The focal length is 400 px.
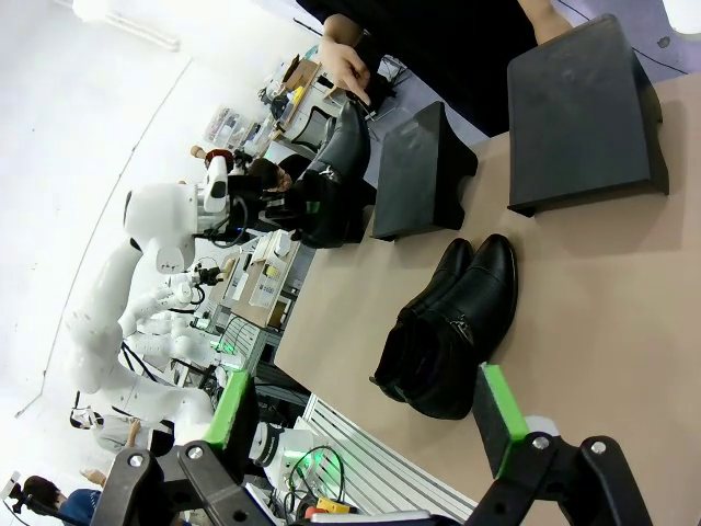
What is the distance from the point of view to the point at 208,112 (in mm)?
5426

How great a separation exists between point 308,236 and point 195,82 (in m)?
5.85

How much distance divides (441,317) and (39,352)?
528.9 centimetres

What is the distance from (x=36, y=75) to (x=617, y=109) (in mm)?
6461

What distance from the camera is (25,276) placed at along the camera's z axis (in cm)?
379.5

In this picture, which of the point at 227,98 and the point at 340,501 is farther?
the point at 227,98

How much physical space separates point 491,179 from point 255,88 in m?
6.16

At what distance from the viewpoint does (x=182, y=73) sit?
5169 mm

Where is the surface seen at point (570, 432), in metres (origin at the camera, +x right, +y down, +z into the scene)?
(0.233, 0.172, 0.355)

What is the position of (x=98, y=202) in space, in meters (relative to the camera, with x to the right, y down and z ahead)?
(-3.341, -0.906, 4.444)

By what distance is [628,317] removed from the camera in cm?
35.1

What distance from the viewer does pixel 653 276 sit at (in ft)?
1.11

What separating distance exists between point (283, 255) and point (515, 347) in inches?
73.93

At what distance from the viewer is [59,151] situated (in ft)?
13.49

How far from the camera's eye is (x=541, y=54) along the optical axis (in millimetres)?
465

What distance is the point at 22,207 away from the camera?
149.60 inches

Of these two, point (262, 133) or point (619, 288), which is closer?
point (619, 288)

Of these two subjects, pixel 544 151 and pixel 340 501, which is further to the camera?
pixel 340 501

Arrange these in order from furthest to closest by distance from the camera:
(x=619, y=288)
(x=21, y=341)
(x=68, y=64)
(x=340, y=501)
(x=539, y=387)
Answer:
1. (x=68, y=64)
2. (x=21, y=341)
3. (x=340, y=501)
4. (x=539, y=387)
5. (x=619, y=288)

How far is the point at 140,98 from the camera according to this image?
480.8 centimetres

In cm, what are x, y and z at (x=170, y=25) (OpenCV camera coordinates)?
(-271.0, -366.4, 470.5)

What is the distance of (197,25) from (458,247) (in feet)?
19.47

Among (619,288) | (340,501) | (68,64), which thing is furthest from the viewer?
(68,64)
